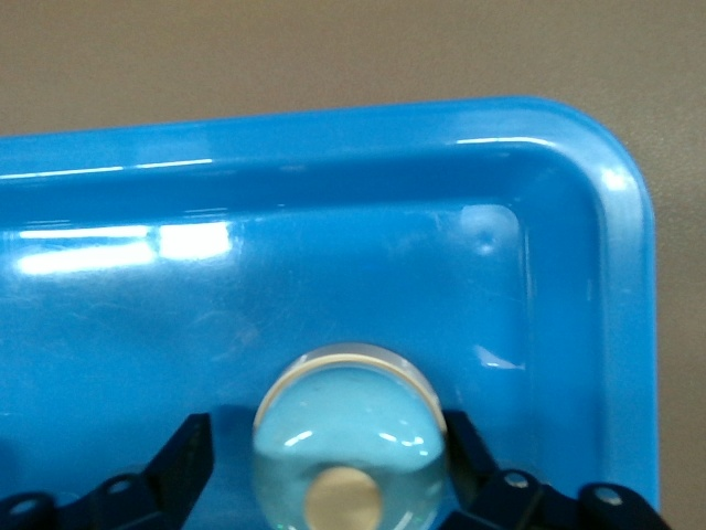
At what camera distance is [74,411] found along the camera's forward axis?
15.8cm

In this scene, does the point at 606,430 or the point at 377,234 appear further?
the point at 377,234

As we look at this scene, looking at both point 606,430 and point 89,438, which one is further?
point 89,438

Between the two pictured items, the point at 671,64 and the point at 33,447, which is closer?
the point at 671,64

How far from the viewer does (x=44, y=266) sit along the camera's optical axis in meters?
0.155

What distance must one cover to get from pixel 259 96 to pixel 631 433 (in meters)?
0.154

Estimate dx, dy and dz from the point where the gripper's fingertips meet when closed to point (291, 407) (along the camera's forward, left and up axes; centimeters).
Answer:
(-4.1, 0.8, 1.9)

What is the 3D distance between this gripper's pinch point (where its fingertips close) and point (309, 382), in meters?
0.044

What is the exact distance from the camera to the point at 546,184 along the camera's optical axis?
0.121 metres

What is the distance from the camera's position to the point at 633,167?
0.109 m

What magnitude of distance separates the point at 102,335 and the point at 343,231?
0.097 metres

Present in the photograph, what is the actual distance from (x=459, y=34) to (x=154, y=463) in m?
0.162

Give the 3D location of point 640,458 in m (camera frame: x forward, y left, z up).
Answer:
(0.113, -0.076, -0.052)

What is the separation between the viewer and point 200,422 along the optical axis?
0.141 meters

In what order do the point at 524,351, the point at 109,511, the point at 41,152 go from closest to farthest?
the point at 109,511, the point at 41,152, the point at 524,351

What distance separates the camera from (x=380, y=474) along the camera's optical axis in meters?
0.115

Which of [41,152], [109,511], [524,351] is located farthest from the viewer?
[524,351]

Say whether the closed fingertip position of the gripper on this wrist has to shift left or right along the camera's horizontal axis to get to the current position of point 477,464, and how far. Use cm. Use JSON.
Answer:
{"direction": "right", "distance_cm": 4.4}

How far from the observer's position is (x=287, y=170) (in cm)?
12.0

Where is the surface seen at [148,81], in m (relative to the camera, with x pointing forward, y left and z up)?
(0.152, 0.074, 0.067)

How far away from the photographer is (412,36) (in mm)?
143

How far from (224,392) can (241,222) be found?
0.061m

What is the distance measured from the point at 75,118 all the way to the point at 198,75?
4.9 cm

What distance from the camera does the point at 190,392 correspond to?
0.504ft

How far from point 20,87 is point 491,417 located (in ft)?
0.678

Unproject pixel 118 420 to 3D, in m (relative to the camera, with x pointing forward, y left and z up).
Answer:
(0.156, 0.088, -0.057)

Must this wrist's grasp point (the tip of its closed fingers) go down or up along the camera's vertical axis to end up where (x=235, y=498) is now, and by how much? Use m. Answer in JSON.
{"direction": "down", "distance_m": 0.025}
